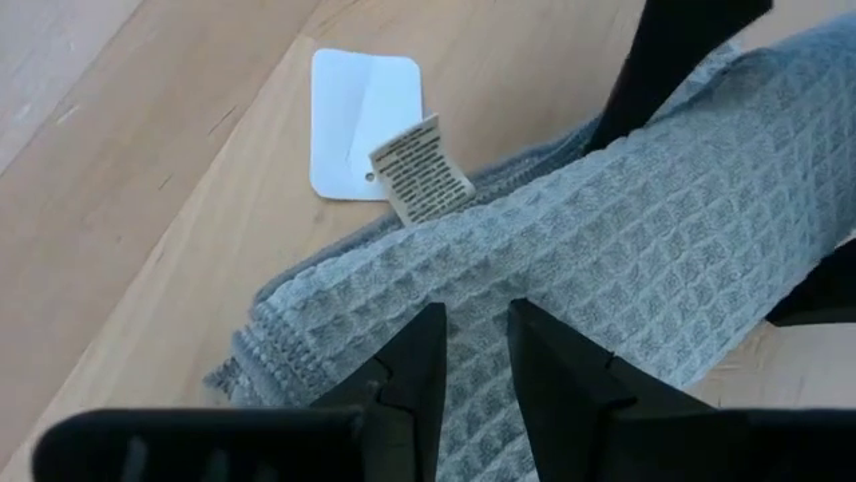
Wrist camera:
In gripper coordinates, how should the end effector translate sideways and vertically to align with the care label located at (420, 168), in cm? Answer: You'd move 1.4 centimetres to the left and 3.1 centimetres up.
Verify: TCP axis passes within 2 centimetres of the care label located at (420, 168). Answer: no
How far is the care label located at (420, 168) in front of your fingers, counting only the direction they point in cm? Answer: 4.2 centimetres or so.
